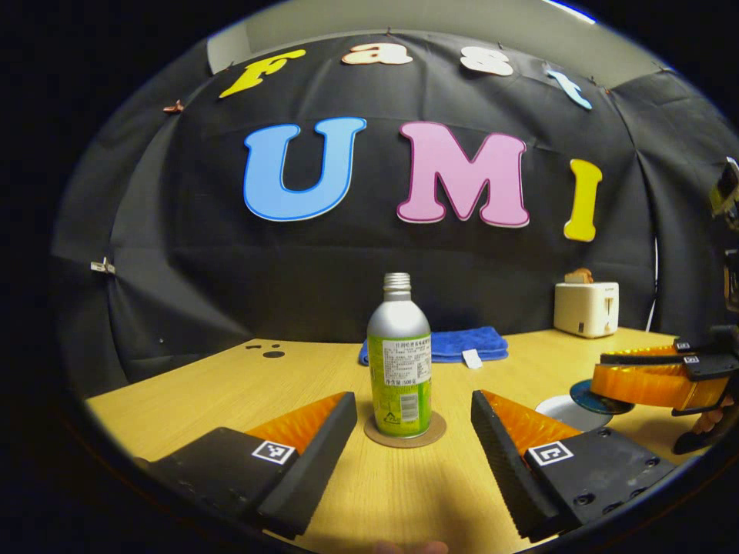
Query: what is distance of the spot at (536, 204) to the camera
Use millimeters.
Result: Around 563 mm.
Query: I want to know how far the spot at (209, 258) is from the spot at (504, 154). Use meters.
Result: Around 0.921 m.
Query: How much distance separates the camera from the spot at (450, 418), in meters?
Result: Around 0.239 m.
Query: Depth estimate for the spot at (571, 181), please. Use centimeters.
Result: Around 51.7 cm.
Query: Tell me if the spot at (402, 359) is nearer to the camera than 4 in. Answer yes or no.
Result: No.
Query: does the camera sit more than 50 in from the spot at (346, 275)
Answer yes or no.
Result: No.
